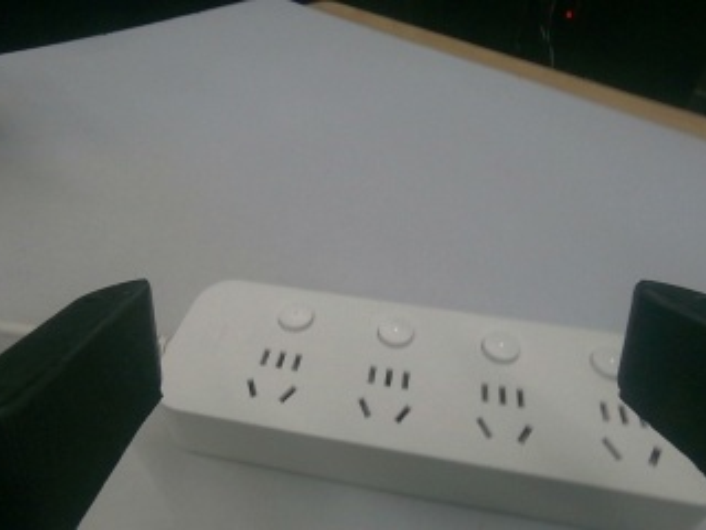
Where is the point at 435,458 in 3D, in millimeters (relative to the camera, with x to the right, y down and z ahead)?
(27, 64, 159)

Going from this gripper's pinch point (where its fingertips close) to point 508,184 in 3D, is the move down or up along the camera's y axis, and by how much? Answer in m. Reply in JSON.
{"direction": "up", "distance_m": 0.063}

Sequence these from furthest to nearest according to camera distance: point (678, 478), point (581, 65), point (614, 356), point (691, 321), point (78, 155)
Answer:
1. point (581, 65)
2. point (78, 155)
3. point (614, 356)
4. point (678, 478)
5. point (691, 321)

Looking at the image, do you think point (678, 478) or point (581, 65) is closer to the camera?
point (678, 478)

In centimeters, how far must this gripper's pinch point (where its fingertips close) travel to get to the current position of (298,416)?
7.6

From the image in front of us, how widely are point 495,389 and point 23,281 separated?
0.24 meters

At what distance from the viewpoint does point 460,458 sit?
0.16 meters

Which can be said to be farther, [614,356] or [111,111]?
[111,111]

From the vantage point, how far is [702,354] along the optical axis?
0.08 metres

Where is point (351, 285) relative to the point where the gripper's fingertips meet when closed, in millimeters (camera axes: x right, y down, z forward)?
(-5, 5, 149)

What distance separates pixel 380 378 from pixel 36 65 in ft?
1.69

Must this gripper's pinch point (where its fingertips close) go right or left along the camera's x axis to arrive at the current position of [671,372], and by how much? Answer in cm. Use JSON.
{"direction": "right", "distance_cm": 5.0}

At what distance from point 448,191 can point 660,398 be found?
260 millimetres

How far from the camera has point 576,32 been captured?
1870 millimetres

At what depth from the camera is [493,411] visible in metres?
0.17

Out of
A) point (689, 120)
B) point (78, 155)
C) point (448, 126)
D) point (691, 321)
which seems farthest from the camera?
point (689, 120)

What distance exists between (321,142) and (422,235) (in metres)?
0.13

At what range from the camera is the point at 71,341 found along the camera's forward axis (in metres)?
0.07

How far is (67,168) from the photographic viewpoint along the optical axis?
33.8cm

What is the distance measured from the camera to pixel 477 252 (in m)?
0.29

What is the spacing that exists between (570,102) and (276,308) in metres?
0.38

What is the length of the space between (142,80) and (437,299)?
381 mm

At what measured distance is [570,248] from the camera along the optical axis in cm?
29.4

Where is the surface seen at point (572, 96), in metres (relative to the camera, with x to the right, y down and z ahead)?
(0.209, -0.161, 0.463)

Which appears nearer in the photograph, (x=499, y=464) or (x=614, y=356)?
(x=499, y=464)

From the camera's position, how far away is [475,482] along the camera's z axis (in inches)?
6.46

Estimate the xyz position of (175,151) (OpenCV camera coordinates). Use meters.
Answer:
(-0.136, -0.087, 0.361)
